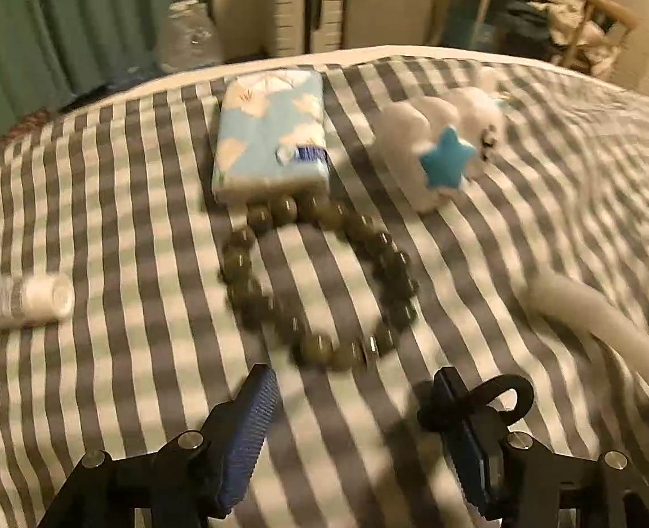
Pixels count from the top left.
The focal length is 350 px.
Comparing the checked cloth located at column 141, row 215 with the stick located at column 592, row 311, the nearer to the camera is the stick.
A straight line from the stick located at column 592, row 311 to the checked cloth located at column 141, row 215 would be 20.2 centimetres long.
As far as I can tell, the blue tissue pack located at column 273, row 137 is 13.8 centimetres from the camera.
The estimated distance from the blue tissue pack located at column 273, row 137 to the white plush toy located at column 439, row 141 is 6.8 centimetres.
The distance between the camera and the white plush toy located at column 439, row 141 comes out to 12.1 centimetres.
